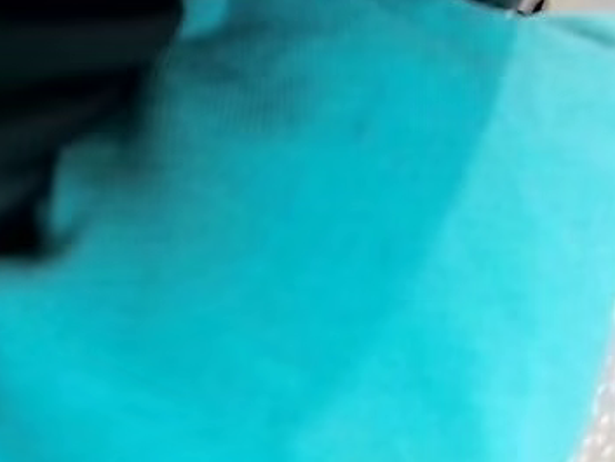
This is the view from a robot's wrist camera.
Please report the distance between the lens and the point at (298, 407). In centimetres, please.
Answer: Around 8.3 centimetres
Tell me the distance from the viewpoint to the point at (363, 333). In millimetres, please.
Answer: Around 85 millimetres
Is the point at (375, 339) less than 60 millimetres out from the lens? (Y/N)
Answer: N
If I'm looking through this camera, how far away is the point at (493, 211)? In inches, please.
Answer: Around 3.6 inches
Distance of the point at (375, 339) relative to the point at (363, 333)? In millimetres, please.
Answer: Around 2 millimetres
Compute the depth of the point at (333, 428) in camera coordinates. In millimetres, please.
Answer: Around 85 millimetres
